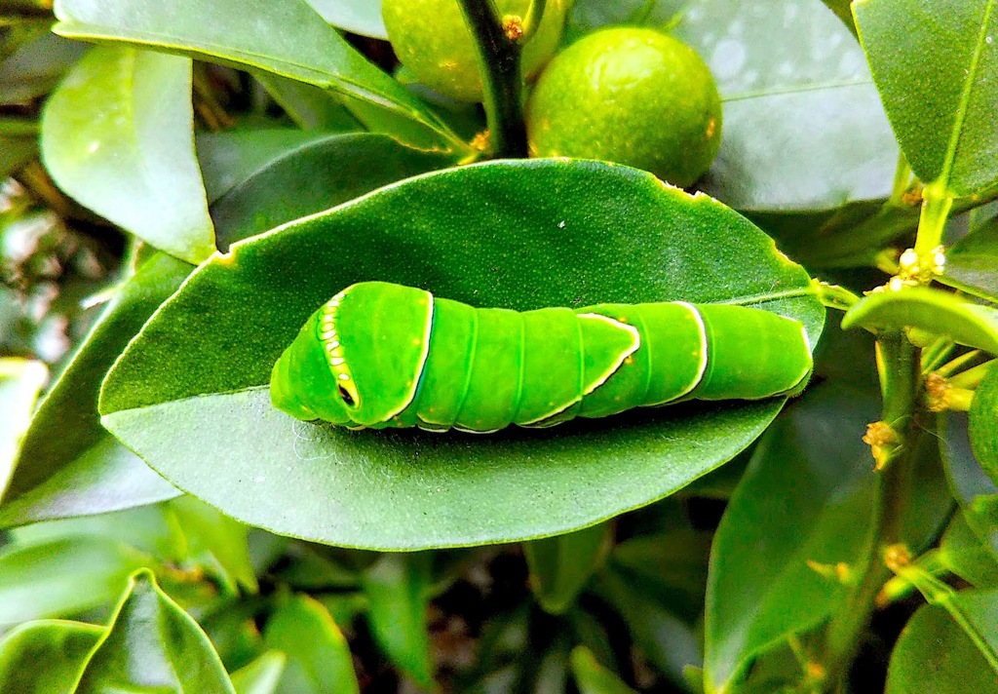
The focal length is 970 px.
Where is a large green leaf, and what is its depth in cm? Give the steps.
Pixel: (475, 264)
Edge pixels: (106, 424), (804, 280)
Apparent size = sqrt((804 - 106)^2 + (424 - 280)^2) = 713 px
True size ≈ 5.8 cm
Depth = focal length * true size / apparent size = 970 * 5.8 / 713 = 7.9 cm
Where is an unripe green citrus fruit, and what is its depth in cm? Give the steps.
Pixel: (629, 105)
Edge pixels: (535, 91), (718, 119)
Apparent size = sqrt((718 - 535)^2 + (119 - 91)^2) = 185 px
True size ≈ 1.6 cm
Depth = focal length * true size / apparent size = 970 * 1.6 / 185 = 8.4 cm
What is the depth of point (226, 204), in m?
0.092
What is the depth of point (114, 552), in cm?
11.0
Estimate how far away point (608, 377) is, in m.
0.081
